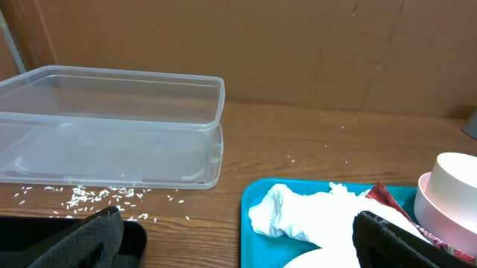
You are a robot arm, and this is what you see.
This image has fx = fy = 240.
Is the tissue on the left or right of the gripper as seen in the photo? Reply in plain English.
Should be right.
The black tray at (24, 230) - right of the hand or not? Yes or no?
no
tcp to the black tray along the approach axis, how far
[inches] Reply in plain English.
Around 4.0 inches to go.
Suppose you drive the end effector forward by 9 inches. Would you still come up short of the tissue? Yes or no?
no
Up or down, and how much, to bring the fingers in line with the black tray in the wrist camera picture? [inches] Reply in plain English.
Target offset 4.6 inches down.
